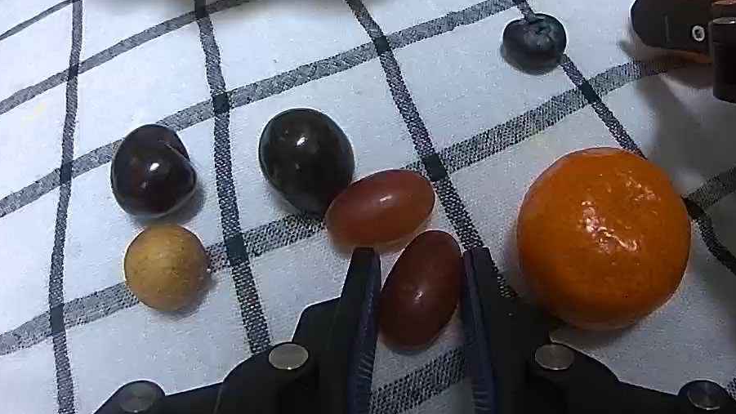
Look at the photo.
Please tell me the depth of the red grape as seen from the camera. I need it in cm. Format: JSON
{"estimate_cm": 11}

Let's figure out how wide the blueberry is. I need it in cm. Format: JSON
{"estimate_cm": 2}

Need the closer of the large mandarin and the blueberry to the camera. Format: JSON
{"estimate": "large mandarin"}

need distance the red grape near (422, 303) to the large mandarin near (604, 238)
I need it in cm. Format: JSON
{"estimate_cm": 4}

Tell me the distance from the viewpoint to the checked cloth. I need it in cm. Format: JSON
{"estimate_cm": 10}

